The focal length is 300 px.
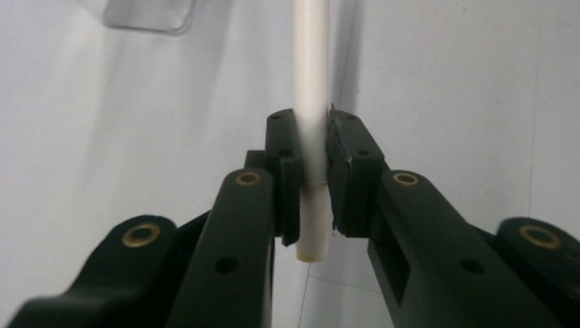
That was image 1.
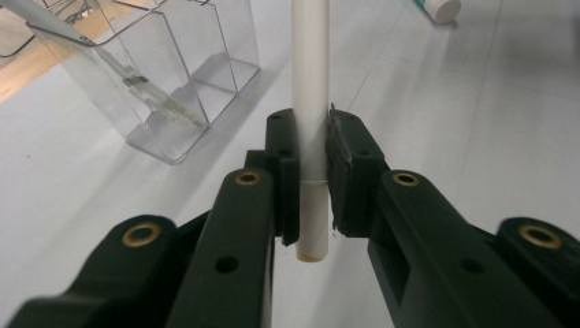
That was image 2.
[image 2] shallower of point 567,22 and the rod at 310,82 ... The rod at 310,82.
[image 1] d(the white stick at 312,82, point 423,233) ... 5 centimeters.
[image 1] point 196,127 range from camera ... 16 centimeters.
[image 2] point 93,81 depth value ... 17 centimeters.
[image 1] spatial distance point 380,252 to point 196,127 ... 12 centimeters.
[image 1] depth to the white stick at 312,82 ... 9 centimeters.
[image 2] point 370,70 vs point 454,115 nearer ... Point 454,115.
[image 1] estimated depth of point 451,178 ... 14 centimeters.
